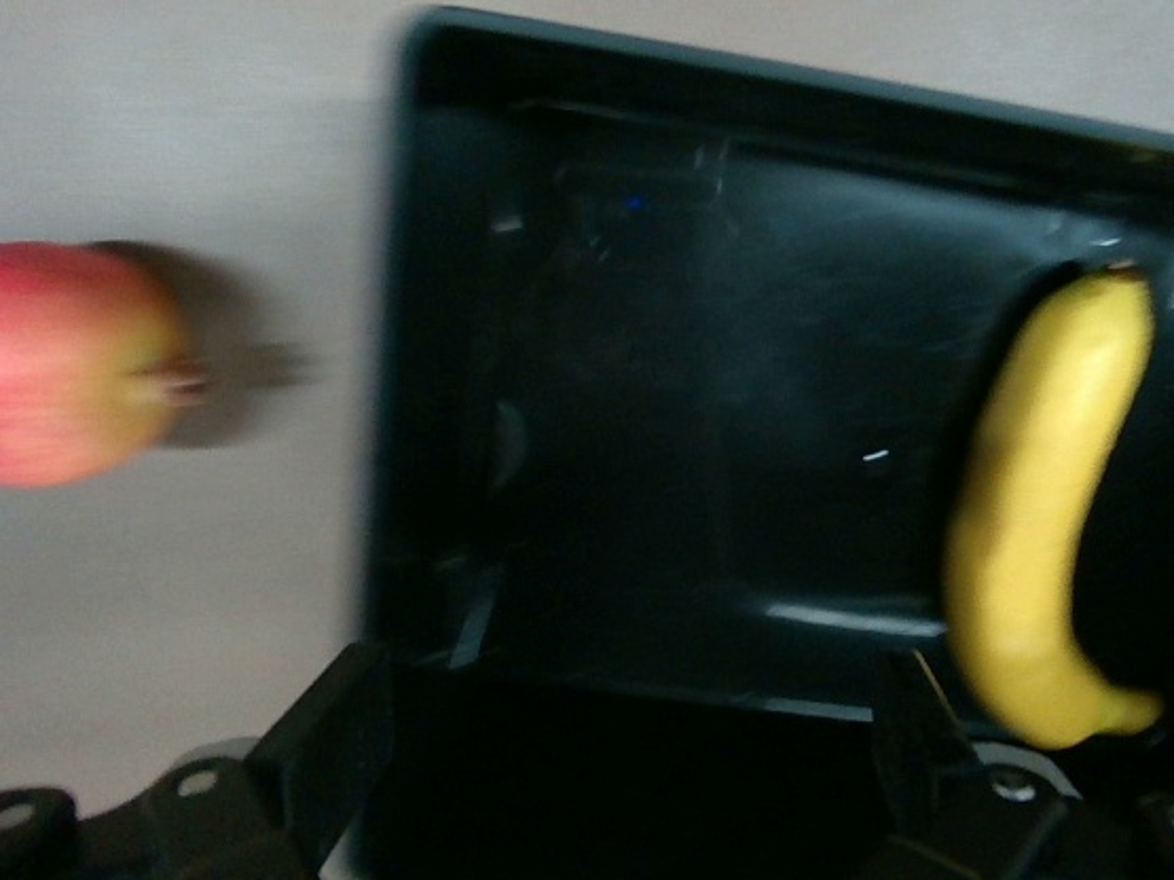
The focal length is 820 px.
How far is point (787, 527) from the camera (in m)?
0.320
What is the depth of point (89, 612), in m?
0.322
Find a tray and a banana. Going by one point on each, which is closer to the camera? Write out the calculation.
Tray: pixel (405, 288), depth ~ 20.4 cm
Banana: pixel (1048, 502), depth ~ 27.4 cm
Comparison: 20.4 < 27.4
Answer: tray
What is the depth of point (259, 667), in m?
0.331
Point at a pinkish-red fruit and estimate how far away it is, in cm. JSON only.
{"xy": [75, 396], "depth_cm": 23.6}
